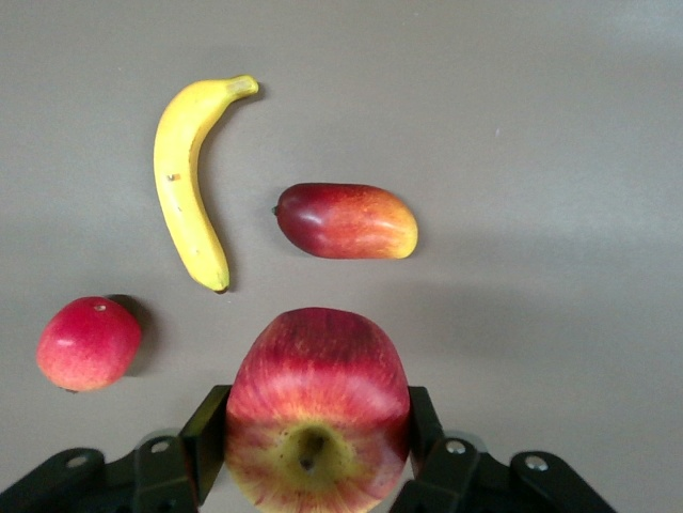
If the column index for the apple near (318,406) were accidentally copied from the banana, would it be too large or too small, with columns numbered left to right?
Too small.
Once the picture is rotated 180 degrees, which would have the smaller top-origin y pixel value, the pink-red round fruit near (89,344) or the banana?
The pink-red round fruit.
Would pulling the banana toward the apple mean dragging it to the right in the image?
Yes.
